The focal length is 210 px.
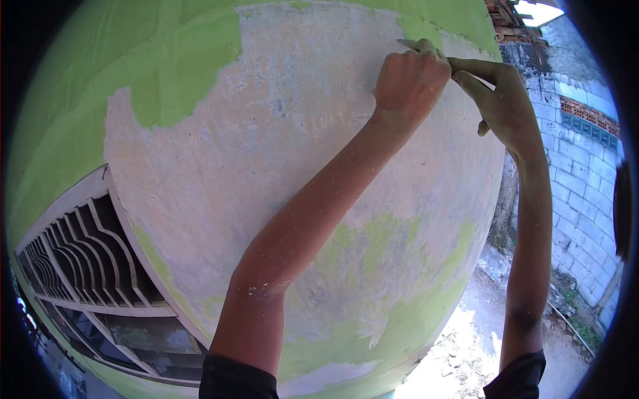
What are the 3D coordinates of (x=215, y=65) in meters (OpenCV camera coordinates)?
(-0.118, -0.166, 0.170)

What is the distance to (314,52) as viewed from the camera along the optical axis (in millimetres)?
197

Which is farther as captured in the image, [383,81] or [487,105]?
[383,81]

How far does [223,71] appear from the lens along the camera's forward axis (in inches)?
7.01

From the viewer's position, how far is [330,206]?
0.207 meters

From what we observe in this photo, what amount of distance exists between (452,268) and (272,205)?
1.697ft

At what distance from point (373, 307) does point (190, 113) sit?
19.95 inches

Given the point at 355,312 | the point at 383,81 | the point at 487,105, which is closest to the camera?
the point at 487,105

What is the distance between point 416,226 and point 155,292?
0.544 metres

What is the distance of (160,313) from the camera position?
317mm

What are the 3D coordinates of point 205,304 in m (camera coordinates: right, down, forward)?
(-0.204, 0.172, 0.303)

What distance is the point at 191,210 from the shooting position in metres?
0.236

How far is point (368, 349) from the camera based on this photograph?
54.7cm

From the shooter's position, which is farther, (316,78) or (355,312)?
(355,312)

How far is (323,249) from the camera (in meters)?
0.321

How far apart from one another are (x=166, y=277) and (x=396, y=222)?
0.410 m

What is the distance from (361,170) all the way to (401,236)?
21.0cm

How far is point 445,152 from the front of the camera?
307mm

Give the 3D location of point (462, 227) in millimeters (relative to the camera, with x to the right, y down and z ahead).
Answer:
(359, 46, 413)

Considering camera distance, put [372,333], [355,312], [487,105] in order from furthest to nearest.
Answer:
1. [372,333]
2. [355,312]
3. [487,105]

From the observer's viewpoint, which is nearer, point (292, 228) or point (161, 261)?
point (292, 228)

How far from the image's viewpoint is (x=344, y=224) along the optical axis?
0.311 meters

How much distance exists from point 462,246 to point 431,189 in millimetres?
258
